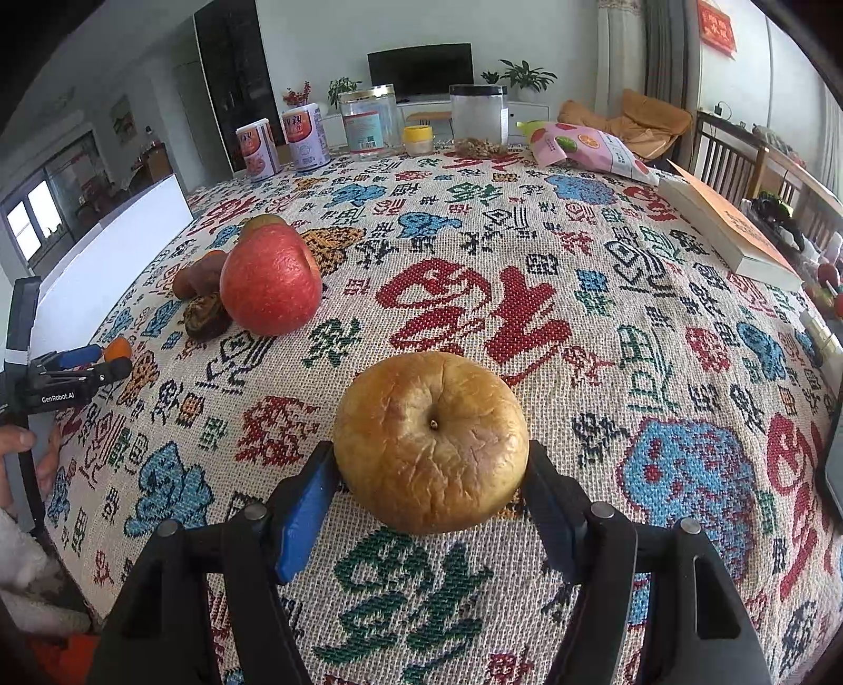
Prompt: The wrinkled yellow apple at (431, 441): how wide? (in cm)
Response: 6.1 cm

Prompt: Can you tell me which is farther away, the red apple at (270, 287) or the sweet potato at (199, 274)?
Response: the sweet potato

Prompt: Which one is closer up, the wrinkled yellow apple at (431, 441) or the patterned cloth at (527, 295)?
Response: the wrinkled yellow apple

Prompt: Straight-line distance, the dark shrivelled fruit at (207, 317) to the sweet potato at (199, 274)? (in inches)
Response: 2.2 in

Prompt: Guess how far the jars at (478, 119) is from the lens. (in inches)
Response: 14.3 in

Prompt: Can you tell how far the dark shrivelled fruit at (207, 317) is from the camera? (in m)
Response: 0.192 m

